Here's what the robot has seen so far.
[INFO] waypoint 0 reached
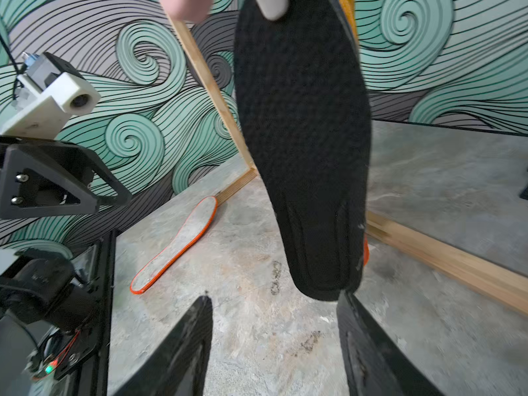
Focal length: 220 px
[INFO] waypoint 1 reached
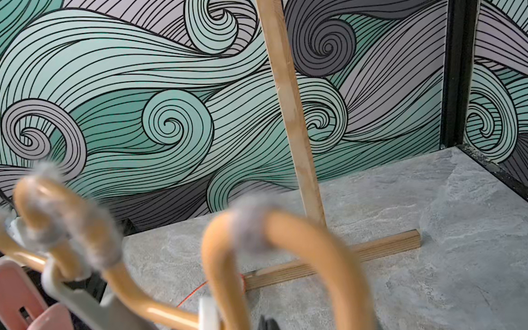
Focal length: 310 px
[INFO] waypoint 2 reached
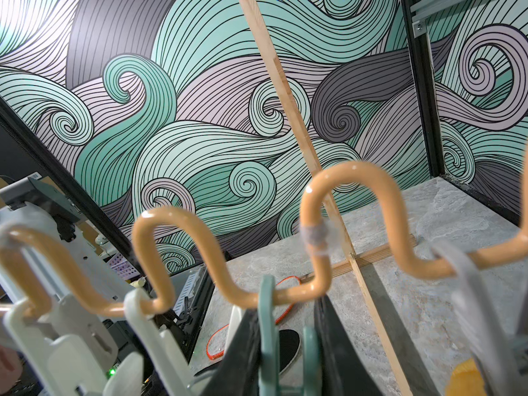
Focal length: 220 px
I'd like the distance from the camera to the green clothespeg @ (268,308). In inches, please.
Somewhere near 3.1 inches.
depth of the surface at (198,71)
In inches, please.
It's about 23.5 inches away.
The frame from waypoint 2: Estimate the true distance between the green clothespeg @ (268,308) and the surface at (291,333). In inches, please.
They're about 17.0 inches apart.
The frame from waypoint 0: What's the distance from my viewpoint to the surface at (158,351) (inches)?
2.9 inches from the camera.
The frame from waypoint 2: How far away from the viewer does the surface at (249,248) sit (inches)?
I'd say 31.9 inches.
